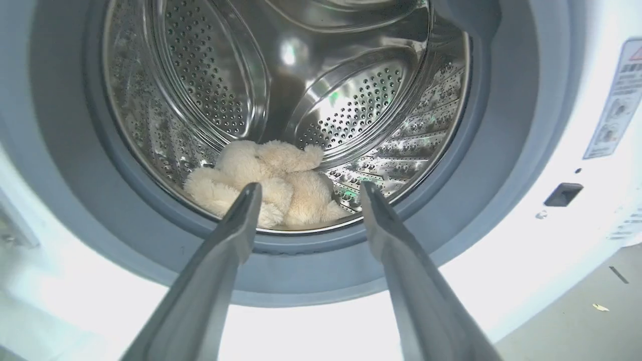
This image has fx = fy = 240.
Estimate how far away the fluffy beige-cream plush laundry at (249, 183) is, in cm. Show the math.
True size: about 21.7 cm
Endpoints: (185, 183), (331, 185)
Size in the image = sqrt((331 - 185)^2 + (185 - 183)^2) = 146 px
Distance = focal length * true size / size in the image = 240 * 21.7 / 146 = 35.7 cm
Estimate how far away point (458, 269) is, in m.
0.228
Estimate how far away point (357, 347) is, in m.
0.280
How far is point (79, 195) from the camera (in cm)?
16.0
